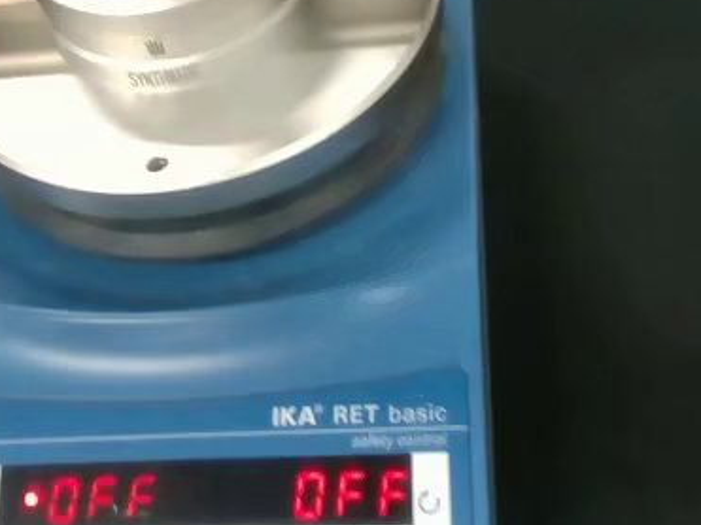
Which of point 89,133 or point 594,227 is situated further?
point 594,227

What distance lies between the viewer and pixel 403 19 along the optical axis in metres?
0.30

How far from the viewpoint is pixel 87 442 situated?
28.3cm

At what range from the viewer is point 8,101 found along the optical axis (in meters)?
0.31

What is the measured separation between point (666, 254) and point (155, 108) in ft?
0.55

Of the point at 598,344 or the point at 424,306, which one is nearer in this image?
the point at 424,306

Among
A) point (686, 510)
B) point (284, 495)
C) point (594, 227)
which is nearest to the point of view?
point (284, 495)

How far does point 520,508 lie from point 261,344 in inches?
3.41

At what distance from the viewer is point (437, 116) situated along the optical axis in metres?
0.32

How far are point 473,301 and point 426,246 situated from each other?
22 mm

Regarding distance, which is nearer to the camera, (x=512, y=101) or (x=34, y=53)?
(x=34, y=53)

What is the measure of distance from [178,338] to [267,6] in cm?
8.7

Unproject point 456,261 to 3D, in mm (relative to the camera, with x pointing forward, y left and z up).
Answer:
(296, -27, 0)

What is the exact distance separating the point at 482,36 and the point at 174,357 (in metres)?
0.19

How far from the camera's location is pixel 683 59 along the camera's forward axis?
40.6 centimetres

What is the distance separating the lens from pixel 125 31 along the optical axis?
27.9 centimetres

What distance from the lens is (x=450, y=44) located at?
1.108ft

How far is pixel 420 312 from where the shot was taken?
0.953 feet

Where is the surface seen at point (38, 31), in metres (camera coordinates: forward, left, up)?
(0.315, 0.086, 0.064)

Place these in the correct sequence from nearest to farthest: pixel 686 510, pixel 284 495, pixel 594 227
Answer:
1. pixel 284 495
2. pixel 686 510
3. pixel 594 227

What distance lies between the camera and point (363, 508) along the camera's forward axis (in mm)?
266

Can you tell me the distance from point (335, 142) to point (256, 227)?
31 mm

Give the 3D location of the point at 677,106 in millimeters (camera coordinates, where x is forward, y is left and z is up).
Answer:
(394, -110, 53)
